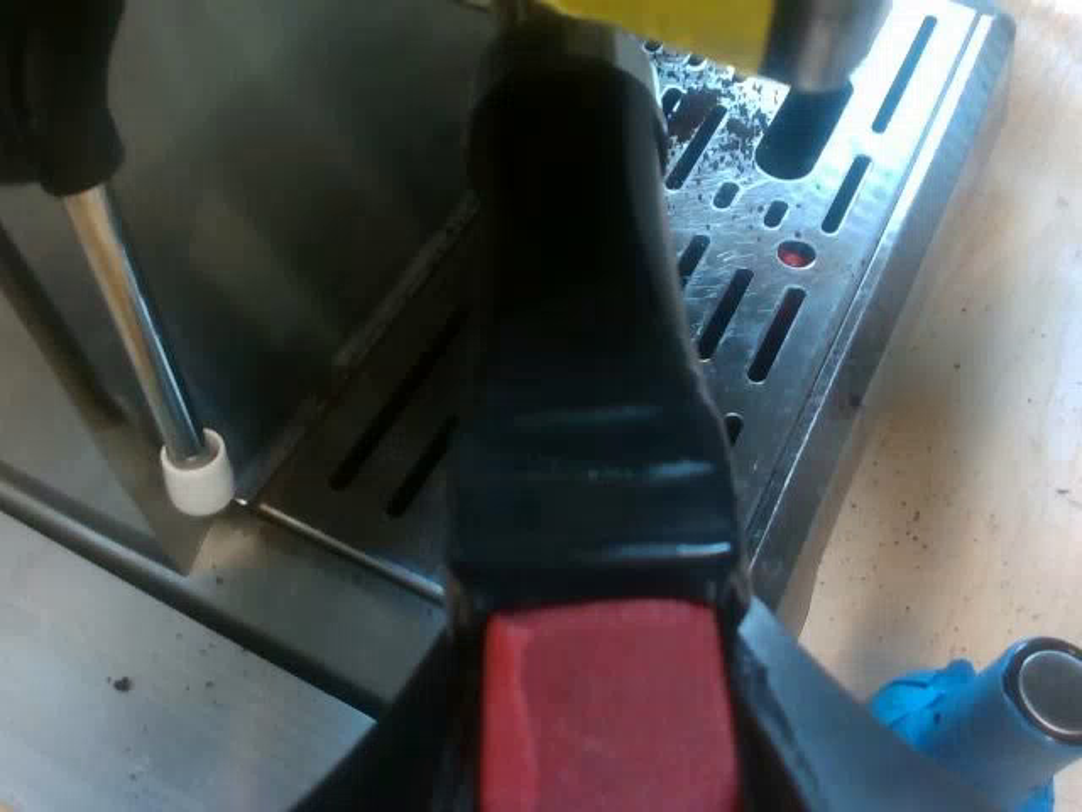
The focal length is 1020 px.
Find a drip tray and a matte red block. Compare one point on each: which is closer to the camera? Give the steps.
Drip tray: at (922, 203), depth ≈ 31.2 cm
Matte red block: at (609, 711), depth ≈ 8.5 cm
Depths: 8.5 < 31.2
Closer to the camera: matte red block
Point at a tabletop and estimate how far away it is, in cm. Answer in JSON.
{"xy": [998, 423], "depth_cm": 33.9}
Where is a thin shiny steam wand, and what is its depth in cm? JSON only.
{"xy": [127, 322], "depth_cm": 17.6}
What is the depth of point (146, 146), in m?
0.170
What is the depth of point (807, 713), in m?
0.087
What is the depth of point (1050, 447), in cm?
33.5
